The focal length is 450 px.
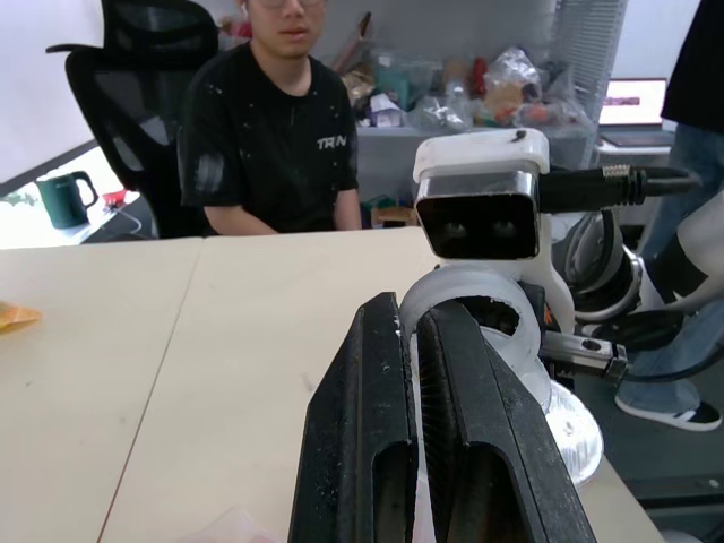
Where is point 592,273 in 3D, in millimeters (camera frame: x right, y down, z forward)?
(143, -1, 275)

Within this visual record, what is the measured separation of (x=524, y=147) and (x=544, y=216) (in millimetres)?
28

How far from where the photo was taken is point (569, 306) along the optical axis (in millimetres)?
189

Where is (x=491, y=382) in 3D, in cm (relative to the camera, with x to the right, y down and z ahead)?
(2.0, 1.7, 6.8)

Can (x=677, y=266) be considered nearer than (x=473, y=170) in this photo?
No

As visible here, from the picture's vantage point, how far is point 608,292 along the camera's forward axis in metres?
0.30

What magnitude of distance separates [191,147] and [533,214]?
84.4cm

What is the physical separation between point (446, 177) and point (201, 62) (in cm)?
91.2

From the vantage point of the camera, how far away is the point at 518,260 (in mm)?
171

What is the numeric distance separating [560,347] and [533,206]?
0.05m

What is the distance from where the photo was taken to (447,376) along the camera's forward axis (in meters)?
0.07

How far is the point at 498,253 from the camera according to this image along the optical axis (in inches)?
6.50

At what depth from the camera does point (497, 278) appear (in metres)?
0.12

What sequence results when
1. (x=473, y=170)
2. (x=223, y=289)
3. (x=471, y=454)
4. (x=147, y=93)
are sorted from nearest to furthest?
(x=471, y=454) → (x=473, y=170) → (x=223, y=289) → (x=147, y=93)

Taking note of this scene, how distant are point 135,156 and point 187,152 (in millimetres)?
130

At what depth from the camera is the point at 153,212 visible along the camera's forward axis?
3.167 feet

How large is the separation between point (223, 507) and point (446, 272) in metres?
0.28

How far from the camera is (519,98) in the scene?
1.47m

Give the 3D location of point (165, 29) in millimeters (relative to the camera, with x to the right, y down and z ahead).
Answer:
(-384, -477, 853)

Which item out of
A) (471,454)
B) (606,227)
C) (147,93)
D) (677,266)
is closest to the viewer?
(471,454)

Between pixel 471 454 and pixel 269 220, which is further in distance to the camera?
pixel 269 220

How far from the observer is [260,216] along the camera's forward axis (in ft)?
3.09

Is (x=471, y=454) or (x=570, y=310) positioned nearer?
(x=471, y=454)
